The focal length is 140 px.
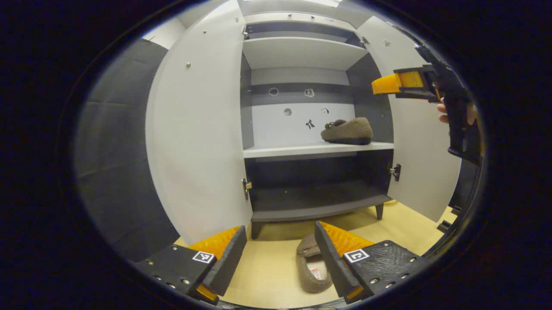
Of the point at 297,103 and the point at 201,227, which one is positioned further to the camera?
the point at 297,103

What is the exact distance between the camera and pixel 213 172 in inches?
7.66

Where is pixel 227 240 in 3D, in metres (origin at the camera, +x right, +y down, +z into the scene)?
(-0.049, 0.095, 0.108)

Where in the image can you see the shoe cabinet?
(301, 51)

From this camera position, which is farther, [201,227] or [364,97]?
[364,97]

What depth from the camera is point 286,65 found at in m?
0.560

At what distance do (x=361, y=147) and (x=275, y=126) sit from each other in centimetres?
40.8

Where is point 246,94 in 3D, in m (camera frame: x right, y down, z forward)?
(-0.123, -0.294, 0.506)

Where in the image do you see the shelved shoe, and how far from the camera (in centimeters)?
(347,130), 37.4 centimeters

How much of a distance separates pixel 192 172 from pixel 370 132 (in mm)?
437

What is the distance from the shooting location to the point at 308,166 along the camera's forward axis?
612 mm

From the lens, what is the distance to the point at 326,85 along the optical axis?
590mm

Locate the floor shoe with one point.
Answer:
[312,270]

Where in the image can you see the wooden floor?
(267, 271)

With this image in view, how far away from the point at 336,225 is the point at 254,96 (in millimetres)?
732

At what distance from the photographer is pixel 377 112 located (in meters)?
0.410

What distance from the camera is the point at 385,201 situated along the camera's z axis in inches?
12.84

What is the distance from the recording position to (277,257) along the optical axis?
0.913 feet

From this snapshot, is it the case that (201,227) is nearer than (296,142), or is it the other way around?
(201,227)

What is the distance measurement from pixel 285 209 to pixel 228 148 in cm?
24.4

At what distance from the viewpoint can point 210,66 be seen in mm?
163
